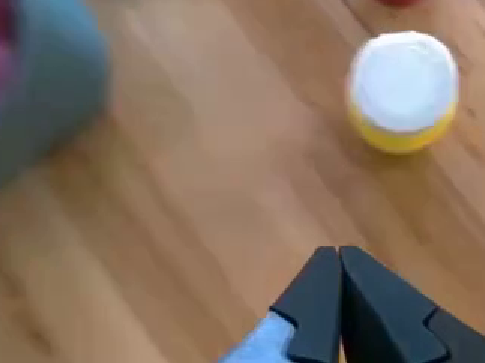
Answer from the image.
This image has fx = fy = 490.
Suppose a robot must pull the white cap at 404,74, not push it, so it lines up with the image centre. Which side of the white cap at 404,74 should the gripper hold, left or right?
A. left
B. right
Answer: A
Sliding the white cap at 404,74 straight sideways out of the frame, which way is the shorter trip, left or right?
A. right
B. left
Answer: A
